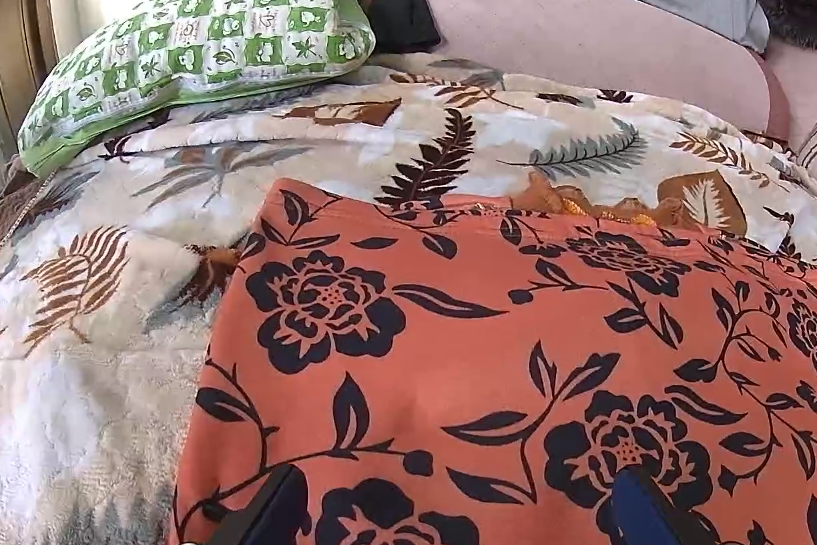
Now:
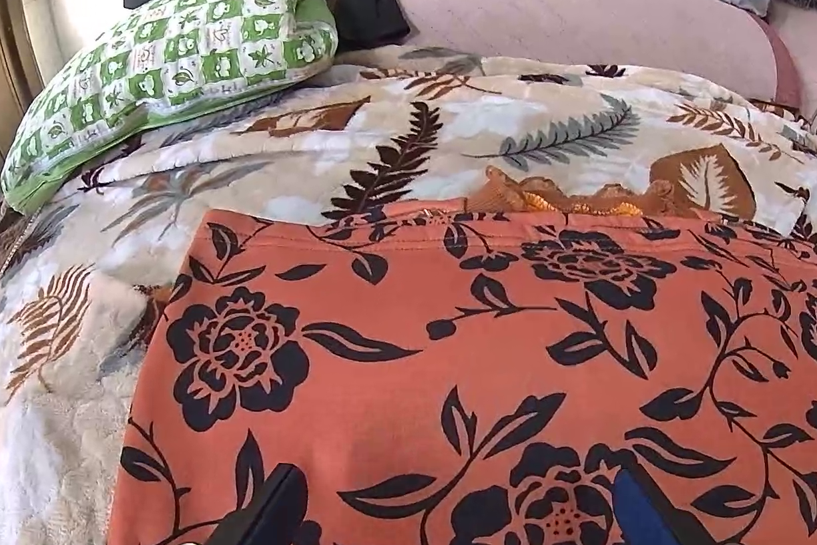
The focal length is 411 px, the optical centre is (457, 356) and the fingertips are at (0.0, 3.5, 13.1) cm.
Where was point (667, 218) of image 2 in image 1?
[677, 229]
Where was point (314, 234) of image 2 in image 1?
[382, 212]
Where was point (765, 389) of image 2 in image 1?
[763, 366]
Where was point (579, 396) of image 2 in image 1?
[629, 357]
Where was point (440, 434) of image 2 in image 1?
[528, 379]
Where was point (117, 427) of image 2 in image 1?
[174, 377]
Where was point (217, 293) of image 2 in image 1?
[292, 254]
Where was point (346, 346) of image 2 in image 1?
[438, 304]
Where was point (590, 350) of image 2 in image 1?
[635, 323]
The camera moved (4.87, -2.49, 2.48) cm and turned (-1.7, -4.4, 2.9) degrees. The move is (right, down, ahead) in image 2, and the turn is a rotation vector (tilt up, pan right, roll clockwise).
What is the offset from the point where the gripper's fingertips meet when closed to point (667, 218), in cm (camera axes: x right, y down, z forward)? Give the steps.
In image 1: (677, 229)
Lens distortion: too large to triangulate
Estimated depth ≈ 23.8 cm
Right of the camera ≈ 14.1 cm
Down from the camera ≈ -9.3 cm
From the fingertips = (right, down, depth) − fingertips = (14.1, -9.3, 23.8) − (0.0, 3.5, 13.1) = (14.1, -12.8, 10.7) cm
Between the fingers? no
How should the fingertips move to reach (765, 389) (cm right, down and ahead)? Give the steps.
In image 1: (763, 366)
Lens distortion: too large to triangulate
Estimated depth ≈ 15.4 cm
Right of the camera ≈ 14.6 cm
Down from the camera ≈ 1.5 cm
From the fingertips = (right, down, depth) − fingertips = (14.6, 1.5, 15.4) − (0.0, 3.5, 13.1) = (14.6, -2.0, 2.3) cm
Between the fingers? no
